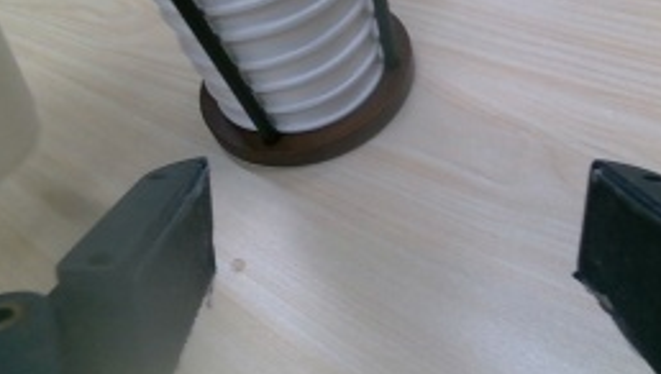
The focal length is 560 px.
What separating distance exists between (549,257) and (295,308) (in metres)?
0.093

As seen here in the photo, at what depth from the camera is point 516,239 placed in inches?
7.91

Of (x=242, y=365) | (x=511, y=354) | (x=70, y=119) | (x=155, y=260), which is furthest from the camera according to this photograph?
(x=70, y=119)

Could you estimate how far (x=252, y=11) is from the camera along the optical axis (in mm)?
195

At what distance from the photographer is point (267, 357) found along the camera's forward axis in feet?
0.663

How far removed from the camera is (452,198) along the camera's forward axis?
0.715ft

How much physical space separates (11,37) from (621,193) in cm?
41.8

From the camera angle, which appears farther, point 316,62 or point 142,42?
point 142,42

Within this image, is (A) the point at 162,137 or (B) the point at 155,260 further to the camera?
(A) the point at 162,137

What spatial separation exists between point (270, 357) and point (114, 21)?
0.867ft

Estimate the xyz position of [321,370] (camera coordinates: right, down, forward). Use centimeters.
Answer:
(-0.3, 6.2, 19.4)

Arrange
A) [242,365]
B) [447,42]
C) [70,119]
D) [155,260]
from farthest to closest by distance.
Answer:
1. [70,119]
2. [447,42]
3. [242,365]
4. [155,260]

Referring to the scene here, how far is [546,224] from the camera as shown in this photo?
0.200 metres

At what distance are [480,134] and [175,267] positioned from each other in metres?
0.174

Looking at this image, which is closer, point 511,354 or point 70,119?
point 511,354

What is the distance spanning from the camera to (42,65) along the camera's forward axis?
35.6 cm

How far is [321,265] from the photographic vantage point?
21.8 centimetres

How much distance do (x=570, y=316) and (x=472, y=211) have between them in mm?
51

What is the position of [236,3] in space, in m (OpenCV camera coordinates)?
(-0.032, -0.064, 0.191)

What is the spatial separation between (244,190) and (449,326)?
4.28 inches

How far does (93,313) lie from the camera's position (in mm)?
70

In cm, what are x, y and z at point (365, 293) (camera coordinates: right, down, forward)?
(1.3, 3.9, 20.5)

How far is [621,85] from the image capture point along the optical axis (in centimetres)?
22.6
